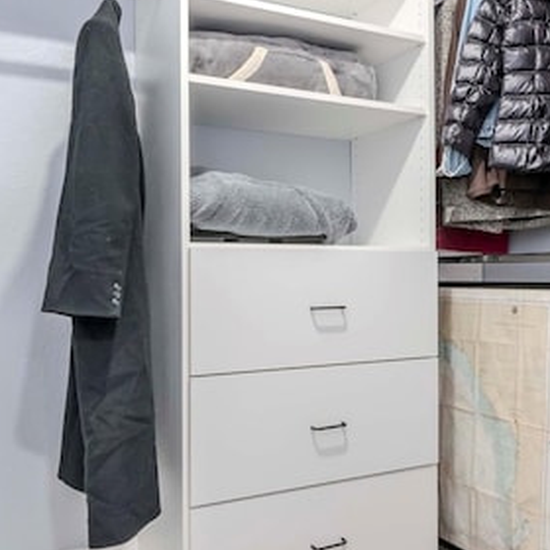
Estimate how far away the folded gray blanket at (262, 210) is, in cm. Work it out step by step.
Opposite edges: (189, 198), (357, 222)
Physical size ≈ 40.2 cm
Apparent size = √((357 − 189)² + (222 − 198)²) = 170 px
Focal length ≈ 630 px
Distance from the camera = focal length × physical size ÷ apparent size = 630 × 40.2 ÷ 170 = 149.0 cm
